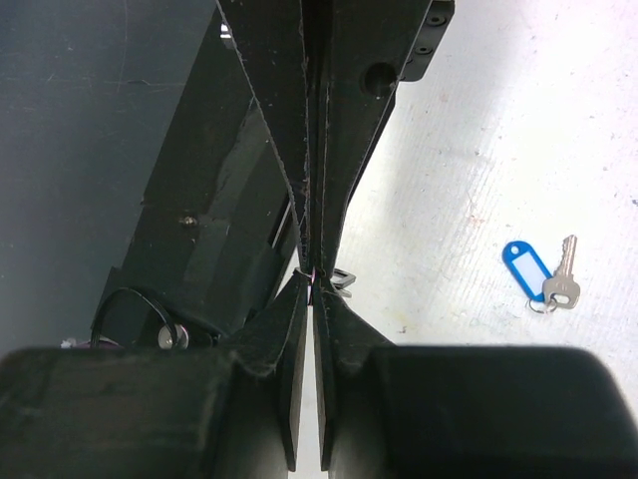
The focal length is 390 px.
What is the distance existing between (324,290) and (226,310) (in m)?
0.236

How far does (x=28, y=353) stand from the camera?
1.31 inches

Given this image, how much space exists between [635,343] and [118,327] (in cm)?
41.7

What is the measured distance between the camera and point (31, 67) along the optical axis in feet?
1.342

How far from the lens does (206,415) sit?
3.6 cm

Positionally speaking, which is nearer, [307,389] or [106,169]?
[307,389]

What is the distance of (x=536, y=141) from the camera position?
0.292m

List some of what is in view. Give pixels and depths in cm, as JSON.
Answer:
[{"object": "blue-tagged key", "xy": [536, 271], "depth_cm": 28.6}]

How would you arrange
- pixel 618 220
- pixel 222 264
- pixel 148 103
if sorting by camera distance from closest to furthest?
pixel 618 220, pixel 222 264, pixel 148 103

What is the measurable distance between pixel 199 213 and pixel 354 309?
0.162 meters

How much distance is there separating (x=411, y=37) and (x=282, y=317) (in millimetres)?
74

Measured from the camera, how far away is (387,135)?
1.047 feet

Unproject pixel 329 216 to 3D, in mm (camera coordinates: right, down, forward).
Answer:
(4, -7, 130)

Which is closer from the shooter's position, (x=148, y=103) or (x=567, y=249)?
(x=567, y=249)

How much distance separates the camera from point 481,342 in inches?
11.52

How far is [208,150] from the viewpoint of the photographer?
0.355m

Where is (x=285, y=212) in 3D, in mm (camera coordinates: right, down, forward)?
(-27, -22, 337)

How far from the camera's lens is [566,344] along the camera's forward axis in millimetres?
279
